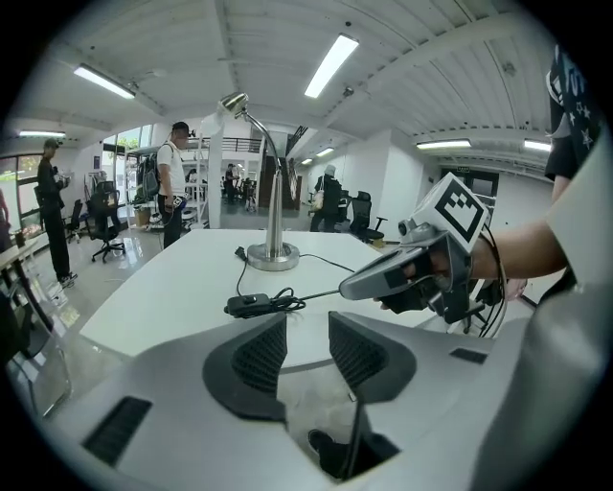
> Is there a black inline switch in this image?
Yes
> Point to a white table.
<182, 287>
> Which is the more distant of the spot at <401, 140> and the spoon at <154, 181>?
Spoon not found
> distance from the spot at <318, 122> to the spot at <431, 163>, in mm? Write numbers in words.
Three thousand three hundred forty-two millimetres
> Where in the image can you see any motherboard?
No motherboard in this image
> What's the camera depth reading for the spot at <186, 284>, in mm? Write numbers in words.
Two hundred forty-six millimetres
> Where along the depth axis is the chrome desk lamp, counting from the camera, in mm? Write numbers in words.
Three hundred forty-seven millimetres
